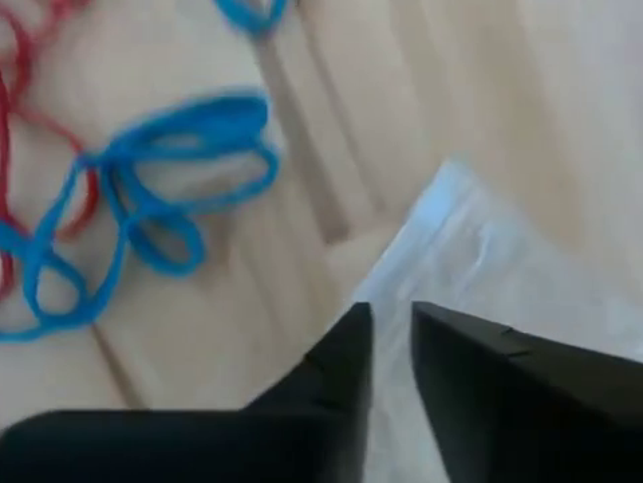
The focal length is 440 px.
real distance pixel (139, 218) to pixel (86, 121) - 0.031 m
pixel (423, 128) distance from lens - 0.137 m
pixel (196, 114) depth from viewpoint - 0.123 m
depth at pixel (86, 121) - 0.123 m
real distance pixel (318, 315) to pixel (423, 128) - 0.068 m
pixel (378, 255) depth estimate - 0.136 m
